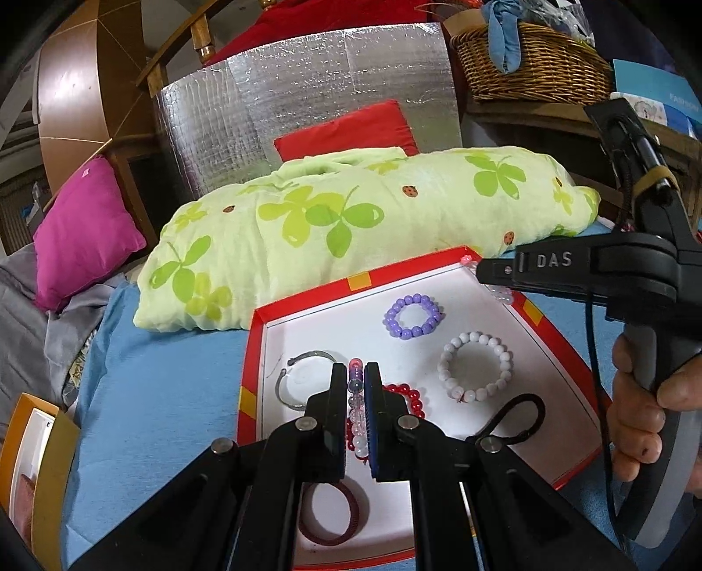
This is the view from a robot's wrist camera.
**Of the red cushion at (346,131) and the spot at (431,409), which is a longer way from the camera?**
The red cushion at (346,131)

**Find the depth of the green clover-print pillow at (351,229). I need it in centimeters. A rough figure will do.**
30 cm

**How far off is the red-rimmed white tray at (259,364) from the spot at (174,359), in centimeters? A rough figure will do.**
17 cm

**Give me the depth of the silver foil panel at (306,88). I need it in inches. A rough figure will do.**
25 in

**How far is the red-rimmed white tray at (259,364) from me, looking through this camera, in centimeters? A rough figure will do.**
26 cm

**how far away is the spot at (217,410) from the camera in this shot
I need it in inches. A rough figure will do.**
9 in

